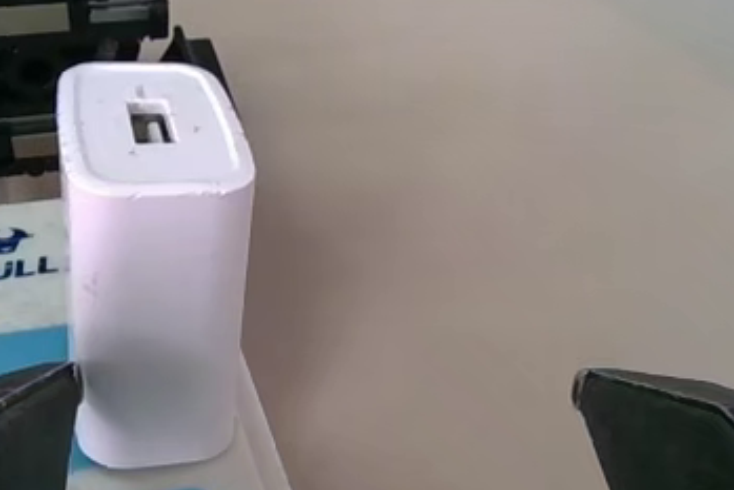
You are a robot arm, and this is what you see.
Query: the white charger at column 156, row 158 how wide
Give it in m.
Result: It's about 0.024 meters across.
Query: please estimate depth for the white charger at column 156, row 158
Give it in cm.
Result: Maybe 11.3 centimeters.
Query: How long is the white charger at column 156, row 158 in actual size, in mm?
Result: 64 millimeters.
